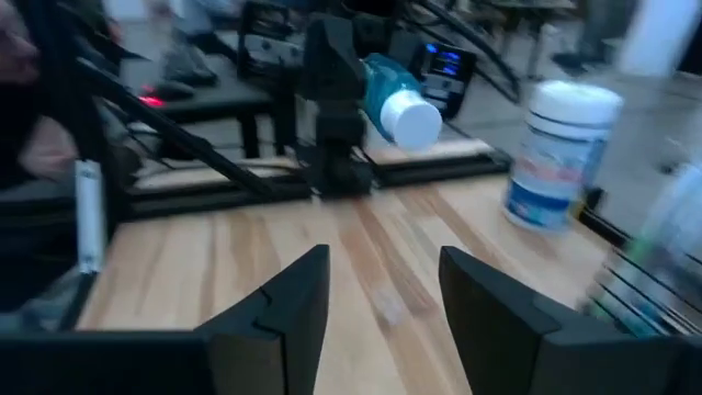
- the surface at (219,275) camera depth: 461 mm.
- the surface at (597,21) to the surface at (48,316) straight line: 5219 mm.
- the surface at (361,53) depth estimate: 266 mm.
